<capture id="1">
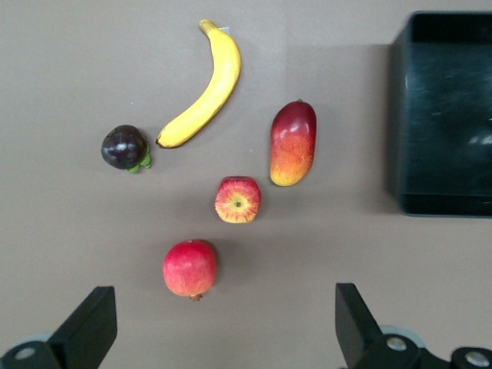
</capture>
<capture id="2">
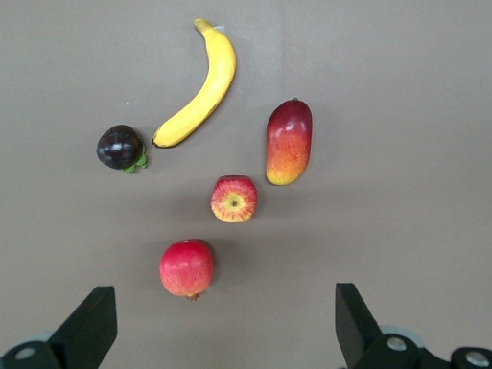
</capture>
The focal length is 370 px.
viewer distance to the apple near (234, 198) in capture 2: 502 mm
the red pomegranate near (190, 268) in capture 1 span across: 76 mm
